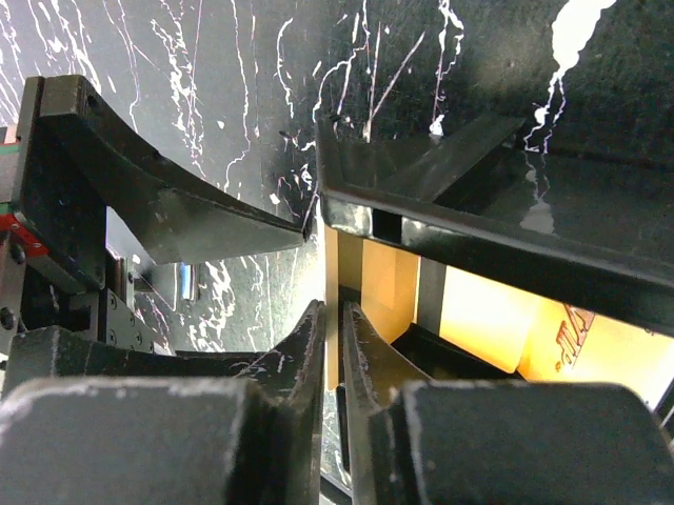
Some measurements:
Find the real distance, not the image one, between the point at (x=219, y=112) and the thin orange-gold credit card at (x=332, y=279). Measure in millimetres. Just about 131 millimeters.
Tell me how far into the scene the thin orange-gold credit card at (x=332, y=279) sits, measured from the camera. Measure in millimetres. Roughly 134 millimeters from the viewpoint.
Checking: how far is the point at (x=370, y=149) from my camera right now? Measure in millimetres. Somewhere near 119 millimeters.
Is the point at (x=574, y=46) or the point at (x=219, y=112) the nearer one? The point at (x=574, y=46), I think.
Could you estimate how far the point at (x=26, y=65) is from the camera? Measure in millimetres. The depth is 320 millimeters.
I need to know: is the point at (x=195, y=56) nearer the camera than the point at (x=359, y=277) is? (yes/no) no
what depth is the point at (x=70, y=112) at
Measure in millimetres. About 130 millimeters from the camera.
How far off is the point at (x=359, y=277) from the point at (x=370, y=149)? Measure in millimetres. They're about 44 millimeters apart.
